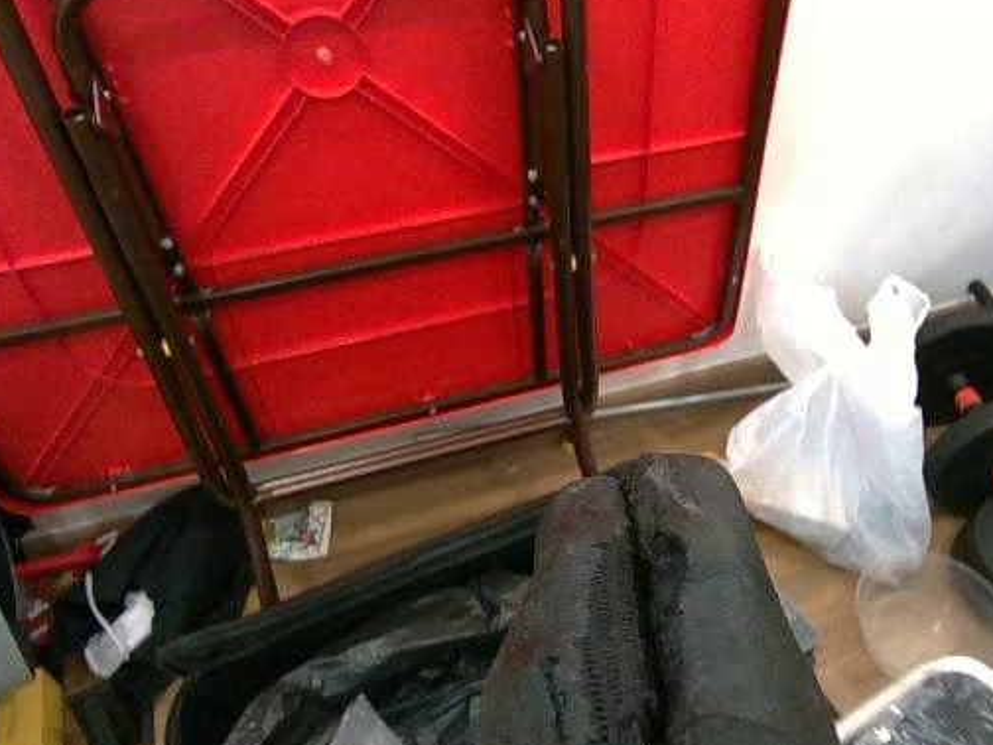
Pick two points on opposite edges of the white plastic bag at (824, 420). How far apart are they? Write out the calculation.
True span ≈ 20.2 cm
Endpoints: (751, 412), (923, 431)
Span in the image = √((923 − 751)² + (431 − 412)²) = 173 px
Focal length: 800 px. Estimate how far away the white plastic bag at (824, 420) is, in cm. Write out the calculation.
Distance = focal length × true span / span in the image = 800 × 20.2 / 173 = 93.4 cm
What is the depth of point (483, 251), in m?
0.829
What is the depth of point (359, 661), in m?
0.634
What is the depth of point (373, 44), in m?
0.662
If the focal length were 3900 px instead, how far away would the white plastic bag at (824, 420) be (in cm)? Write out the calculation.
Distance = focal length × true span / span in the image = 3900 × 20.2 / 173 = 455.4 cm
